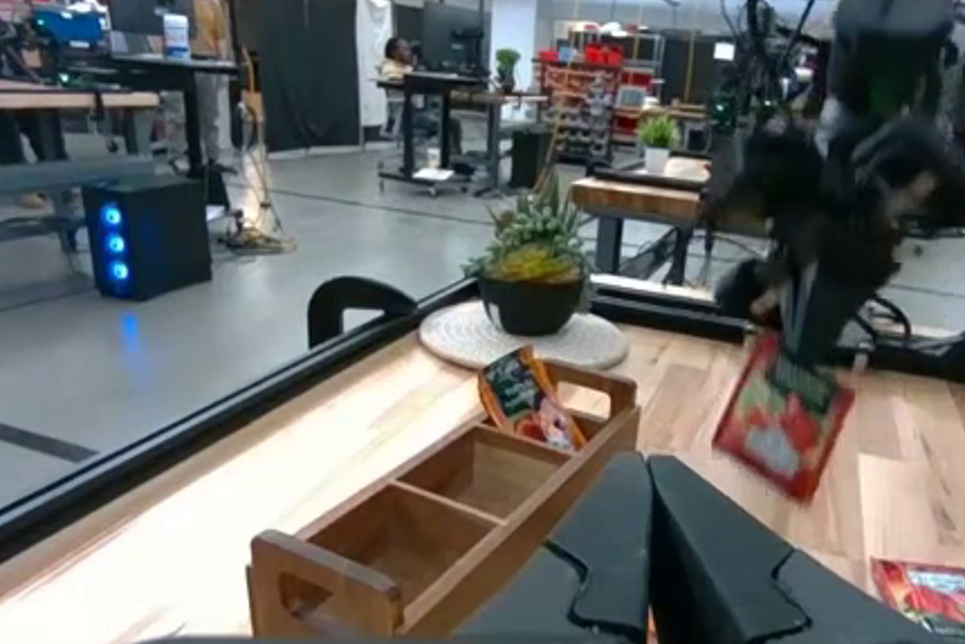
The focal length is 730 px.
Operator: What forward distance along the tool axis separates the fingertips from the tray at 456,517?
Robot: Looks like 20.8 cm.
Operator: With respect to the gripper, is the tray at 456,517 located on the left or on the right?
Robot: Pretty sure it's left.
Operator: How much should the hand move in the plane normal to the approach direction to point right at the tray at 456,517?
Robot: Move 7.6 cm left and 13.1 cm down.
